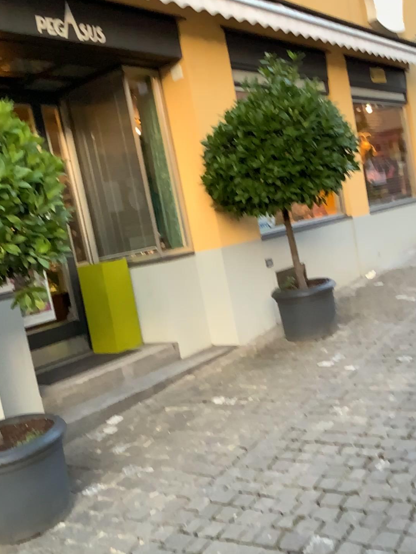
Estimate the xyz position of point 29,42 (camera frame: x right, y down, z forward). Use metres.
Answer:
(-1.21, -1.59, 4.21)

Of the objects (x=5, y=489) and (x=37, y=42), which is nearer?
(x=5, y=489)

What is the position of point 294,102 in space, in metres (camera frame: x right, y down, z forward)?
(0.67, -1.34, 4.78)

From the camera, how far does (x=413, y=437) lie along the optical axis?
3040 mm

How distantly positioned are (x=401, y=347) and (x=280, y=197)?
1467 mm

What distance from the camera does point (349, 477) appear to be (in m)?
2.76

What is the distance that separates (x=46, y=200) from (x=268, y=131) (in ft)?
8.65

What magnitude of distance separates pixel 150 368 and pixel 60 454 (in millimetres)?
1980

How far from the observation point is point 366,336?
4973 millimetres

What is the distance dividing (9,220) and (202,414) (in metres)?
2.04

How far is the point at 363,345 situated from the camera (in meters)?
4.77

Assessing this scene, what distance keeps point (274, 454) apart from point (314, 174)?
2.38 m

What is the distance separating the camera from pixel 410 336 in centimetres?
474

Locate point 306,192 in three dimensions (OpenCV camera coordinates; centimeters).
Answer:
(77, -67, 488)

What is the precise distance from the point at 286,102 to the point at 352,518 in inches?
130

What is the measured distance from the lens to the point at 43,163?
2706mm

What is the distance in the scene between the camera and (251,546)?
2.39 meters

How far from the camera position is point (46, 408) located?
14.1ft

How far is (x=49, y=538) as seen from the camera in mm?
2802
